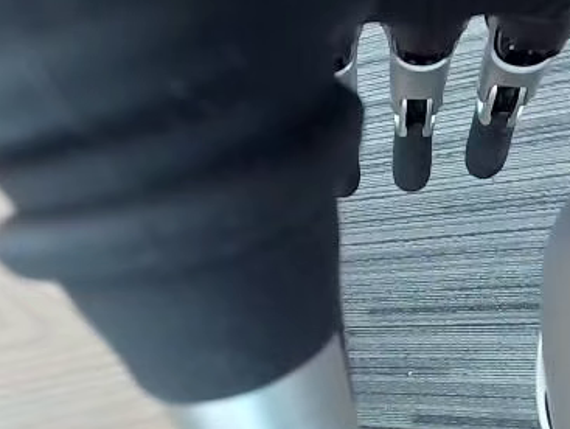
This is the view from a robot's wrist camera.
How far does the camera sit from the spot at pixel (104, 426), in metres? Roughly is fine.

0.40

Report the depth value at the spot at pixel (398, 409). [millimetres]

584

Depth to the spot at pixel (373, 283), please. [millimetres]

635

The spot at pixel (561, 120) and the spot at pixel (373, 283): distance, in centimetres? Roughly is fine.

31

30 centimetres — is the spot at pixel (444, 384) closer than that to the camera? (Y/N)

N

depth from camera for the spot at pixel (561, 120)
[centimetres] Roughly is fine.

55

